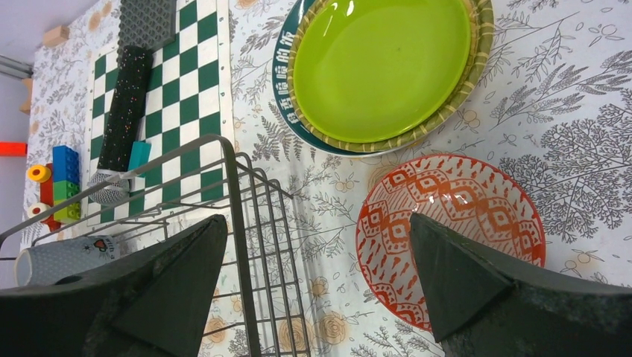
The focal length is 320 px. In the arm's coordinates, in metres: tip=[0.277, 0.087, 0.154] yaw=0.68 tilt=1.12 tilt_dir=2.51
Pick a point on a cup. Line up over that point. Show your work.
Cup: at (54, 260)
Spot straight below the gripper: (395, 228)
Error right in the picture ≈ -0.371 m
Error up in the picture ≈ -0.031 m
Picture right, in the arm's axes = (cos(yaw), sin(yaw)) = (cos(0.68), sin(0.68)) = (0.778, 0.629)
Picture up, in the arm's axes = (-sin(yaw), cos(yaw)) = (-0.629, 0.778)
Move = error right × picture right + error up × picture up = -0.371 × (0.778, 0.629) + (-0.031) × (-0.629, 0.778) = (-0.269, -0.257) m
New position = tip + move = (0.277, 0.087) + (-0.269, -0.257) = (0.008, -0.170) m
Length of the move = √((-0.269)² + (-0.257)²) = 0.372 m
Lined up before moving (within 0.02 m)? 0.372 ≥ 0.02, so no
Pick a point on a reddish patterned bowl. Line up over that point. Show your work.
Reddish patterned bowl: at (446, 186)
Spot straight below the gripper: (395, 228)
Error right in the picture ≈ 0.042 m
Error up in the picture ≈ 0.031 m
Picture right, in the arm's axes = (cos(yaw), sin(yaw)) = (cos(0.68), sin(0.68)) = (0.778, 0.629)
Picture up, in the arm's axes = (-sin(yaw), cos(yaw)) = (-0.629, 0.778)
Move = error right × picture right + error up × picture up = 0.042 × (0.778, 0.629) + 0.031 × (-0.629, 0.778) = (0.013, 0.051) m
New position = tip + move = (0.277, 0.087) + (0.013, 0.051) = (0.290, 0.138) m
Length of the move = √(0.013² + 0.051²) = 0.053 m
Lined up before moving (within 0.02 m)? 0.053 ≥ 0.02, so no
